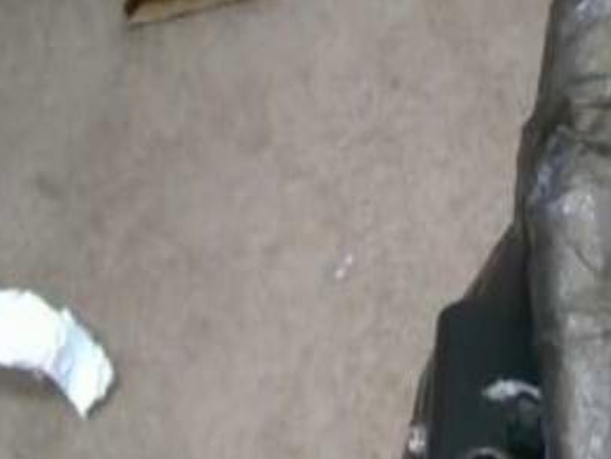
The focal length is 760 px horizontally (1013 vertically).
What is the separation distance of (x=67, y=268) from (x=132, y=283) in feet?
0.201

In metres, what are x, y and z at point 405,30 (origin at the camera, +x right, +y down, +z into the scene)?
(0.118, -0.173, 0.901)

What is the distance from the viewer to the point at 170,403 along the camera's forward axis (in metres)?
0.621

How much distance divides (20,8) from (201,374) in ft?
1.643

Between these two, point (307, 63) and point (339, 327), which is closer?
point (339, 327)

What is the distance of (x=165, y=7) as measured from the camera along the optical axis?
3.089ft

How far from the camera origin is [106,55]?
0.911m

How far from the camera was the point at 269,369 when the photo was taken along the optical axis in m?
0.631

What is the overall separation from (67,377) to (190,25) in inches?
15.99

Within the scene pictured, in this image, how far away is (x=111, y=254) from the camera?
28.66 inches

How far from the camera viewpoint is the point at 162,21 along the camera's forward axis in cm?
93.9

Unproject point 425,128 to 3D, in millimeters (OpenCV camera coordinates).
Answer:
(125, -78, 795)

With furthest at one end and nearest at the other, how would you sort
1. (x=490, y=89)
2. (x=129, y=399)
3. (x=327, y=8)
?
(x=327, y=8) > (x=490, y=89) > (x=129, y=399)

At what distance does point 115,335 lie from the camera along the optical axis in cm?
67.1

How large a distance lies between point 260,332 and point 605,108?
0.557 meters

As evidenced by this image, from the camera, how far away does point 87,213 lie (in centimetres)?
76.3

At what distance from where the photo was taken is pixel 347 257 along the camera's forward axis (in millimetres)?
697

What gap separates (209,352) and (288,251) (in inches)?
4.17

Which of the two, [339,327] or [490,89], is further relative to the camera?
[490,89]

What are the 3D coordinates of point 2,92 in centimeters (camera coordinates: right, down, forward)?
(-30.8, -10.5, 88.7)

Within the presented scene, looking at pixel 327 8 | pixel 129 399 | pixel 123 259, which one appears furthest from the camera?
pixel 327 8

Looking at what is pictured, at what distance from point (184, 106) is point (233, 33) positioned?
0.110m
